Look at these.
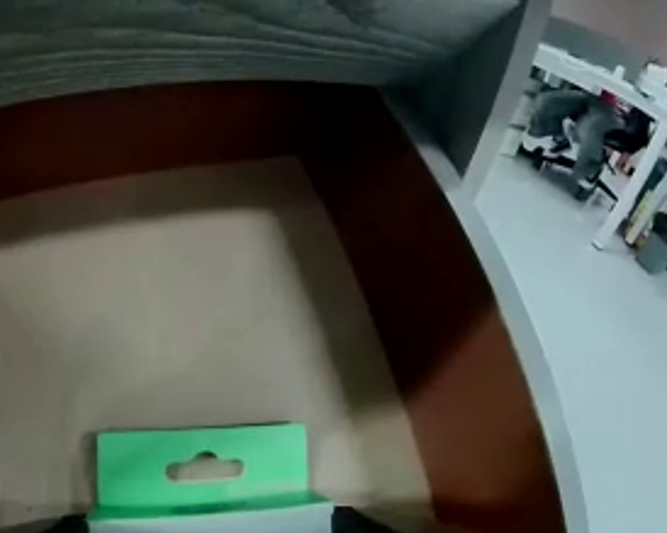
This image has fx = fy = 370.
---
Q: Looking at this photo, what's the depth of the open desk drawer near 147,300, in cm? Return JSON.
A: {"value_cm": 12.1}
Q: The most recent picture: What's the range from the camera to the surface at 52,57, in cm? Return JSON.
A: {"value_cm": 7.2}
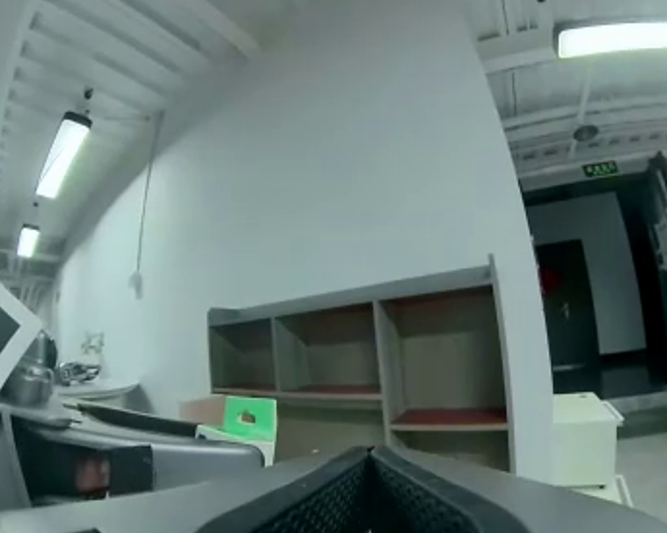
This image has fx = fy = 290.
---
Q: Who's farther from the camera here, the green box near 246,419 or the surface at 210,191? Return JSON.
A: {"value": "surface at 210,191"}
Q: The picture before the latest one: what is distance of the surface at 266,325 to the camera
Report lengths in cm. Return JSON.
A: {"value_cm": 13.4}
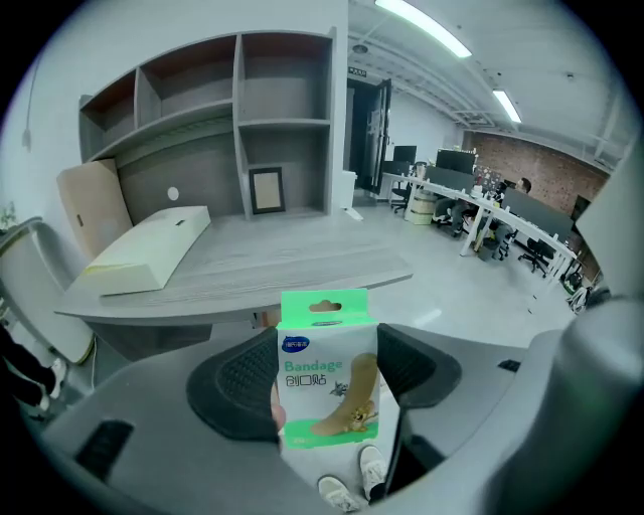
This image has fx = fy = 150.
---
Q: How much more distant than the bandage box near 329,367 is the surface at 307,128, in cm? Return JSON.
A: {"value_cm": 29.9}
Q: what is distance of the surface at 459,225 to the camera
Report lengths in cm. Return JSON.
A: {"value_cm": 197.9}
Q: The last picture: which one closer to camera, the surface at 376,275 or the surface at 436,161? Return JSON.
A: {"value": "surface at 376,275"}
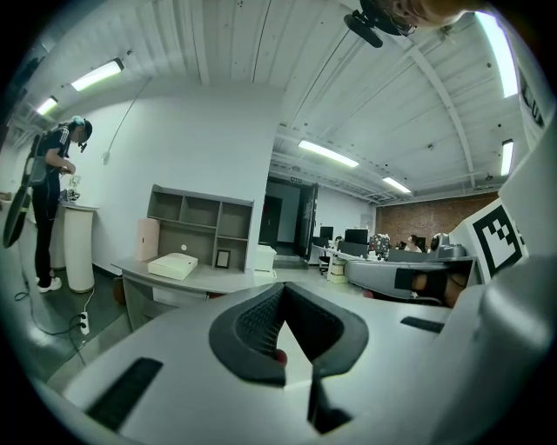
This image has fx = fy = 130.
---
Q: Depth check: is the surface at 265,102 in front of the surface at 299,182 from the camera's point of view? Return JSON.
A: {"value": true}
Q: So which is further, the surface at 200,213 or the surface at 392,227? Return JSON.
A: {"value": "surface at 392,227"}
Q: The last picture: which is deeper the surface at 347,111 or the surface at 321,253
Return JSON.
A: {"value": "surface at 321,253"}
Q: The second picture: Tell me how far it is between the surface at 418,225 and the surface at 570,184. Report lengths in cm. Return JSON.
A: {"value_cm": 297.4}
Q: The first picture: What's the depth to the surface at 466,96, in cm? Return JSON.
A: {"value_cm": 12.4}
